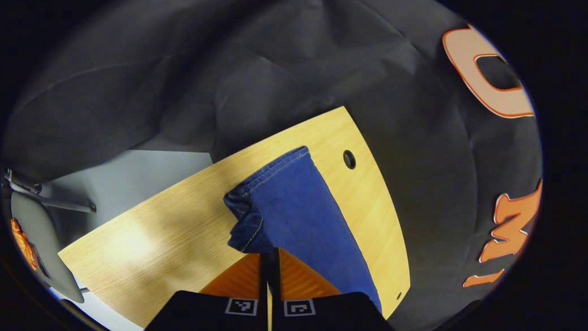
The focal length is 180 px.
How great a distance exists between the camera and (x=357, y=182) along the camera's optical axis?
485mm

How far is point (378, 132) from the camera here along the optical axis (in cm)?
51.2

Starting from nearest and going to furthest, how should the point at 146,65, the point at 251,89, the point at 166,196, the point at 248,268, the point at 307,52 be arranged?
the point at 248,268 < the point at 166,196 < the point at 146,65 < the point at 307,52 < the point at 251,89

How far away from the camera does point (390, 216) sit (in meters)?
0.583

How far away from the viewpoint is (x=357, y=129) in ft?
1.856

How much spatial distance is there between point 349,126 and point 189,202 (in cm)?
49.3

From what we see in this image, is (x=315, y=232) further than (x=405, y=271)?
No

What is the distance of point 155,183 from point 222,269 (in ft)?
2.757

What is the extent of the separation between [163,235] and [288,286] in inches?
7.57

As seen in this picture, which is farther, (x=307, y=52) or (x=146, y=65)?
(x=307, y=52)

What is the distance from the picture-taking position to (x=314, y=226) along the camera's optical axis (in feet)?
1.108

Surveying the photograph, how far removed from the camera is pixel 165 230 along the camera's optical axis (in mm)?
178

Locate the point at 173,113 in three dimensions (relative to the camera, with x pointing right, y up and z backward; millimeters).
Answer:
(-465, 244, -569)

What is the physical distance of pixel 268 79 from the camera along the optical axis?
0.515 meters

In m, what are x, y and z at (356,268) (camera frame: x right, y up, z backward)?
(0.178, -0.306, -0.391)

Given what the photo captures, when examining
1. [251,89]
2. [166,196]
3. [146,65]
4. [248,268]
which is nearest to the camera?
[248,268]

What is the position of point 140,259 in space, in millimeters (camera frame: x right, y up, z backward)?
(-195, -138, -139)

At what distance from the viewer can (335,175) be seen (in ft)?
1.410

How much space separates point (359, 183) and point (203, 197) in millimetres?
409

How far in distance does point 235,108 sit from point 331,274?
65.6 centimetres

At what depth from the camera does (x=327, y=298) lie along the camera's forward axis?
0.206 feet

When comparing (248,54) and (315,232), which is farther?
(248,54)

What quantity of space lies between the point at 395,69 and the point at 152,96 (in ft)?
2.330
